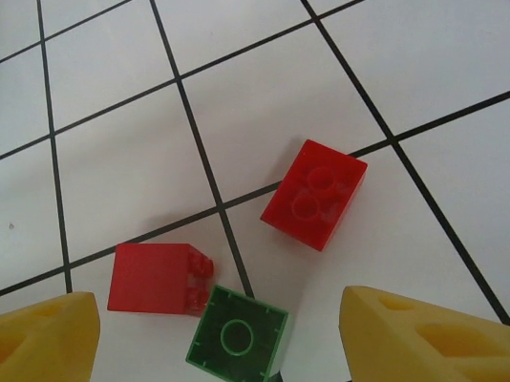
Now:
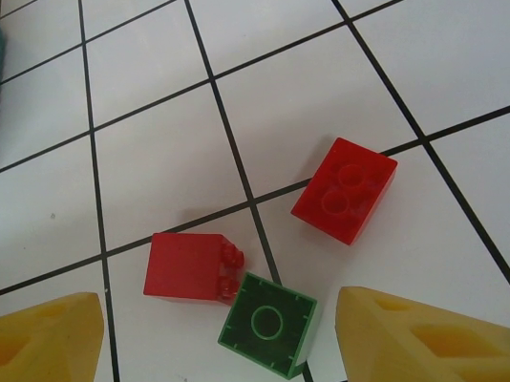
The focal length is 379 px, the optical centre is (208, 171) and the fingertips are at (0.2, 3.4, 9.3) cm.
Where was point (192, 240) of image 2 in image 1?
[158, 250]
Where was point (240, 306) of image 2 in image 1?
[208, 320]
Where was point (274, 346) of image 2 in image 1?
[245, 362]
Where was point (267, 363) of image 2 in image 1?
[238, 381]
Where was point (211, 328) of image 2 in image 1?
[179, 344]
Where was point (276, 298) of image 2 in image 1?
[246, 311]
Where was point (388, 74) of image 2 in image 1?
[356, 74]
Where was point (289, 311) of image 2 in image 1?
[260, 324]
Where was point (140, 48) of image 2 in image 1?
[103, 45]
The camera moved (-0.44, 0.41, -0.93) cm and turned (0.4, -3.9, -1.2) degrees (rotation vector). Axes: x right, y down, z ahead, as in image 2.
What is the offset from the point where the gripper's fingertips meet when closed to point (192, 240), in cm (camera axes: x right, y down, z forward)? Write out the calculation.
In image 1: (158, 250)
Lens distortion: small, but the point shifts too little to triangulate reliably
Depth ≈ 18.9 cm
Right of the camera = (x - centre x) × depth / focal length = (192 - 208) × 18.9 / 379 = -0.8 cm
Down from the camera = (y - centre y) × depth / focal length = (240 - 171) × 18.9 / 379 = 3.4 cm
From the fingertips = (right, down, depth) - fingertips = (-0.8, 3.4, 18.9) - (0.2, 3.4, 9.3) = (-1.0, 0.0, 9.6) cm
Between the fingers? no
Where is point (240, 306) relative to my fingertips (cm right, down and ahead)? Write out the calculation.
In image 1: (208, 320)
Lens distortion: small
With the camera's turn undone = (208, 320) rotated by (-0.4, 3.9, 1.2) degrees = (231, 324)
Shift in y = 324 - 306 = 18 px
Pixels from centre = 324 - 171 = 153 px
Depth = (focal length × move down - pixels from centre × move ahead) / shift = (379 × 0.41 - 153 × (-0.93)) / 18 = (155.39 - (-142.29)) / 18 = 297.68 / 18 = 16.5 cm
Right of the camera = (x - centre x) × depth / focal length = (240 - 208) × 16.5 / 379 = 1.4 cm
Down from the camera = (y - centre y) × depth / focal length = (306 - 171) × 16.5 / 379 = 5.9 cm
From the fingertips = (right, down, depth) - fingertips = (1.4, 5.9, 16.5) - (0.2, 3.4, 9.3) = (1.2, 2.5, 7.2) cm
Between the fingers? no
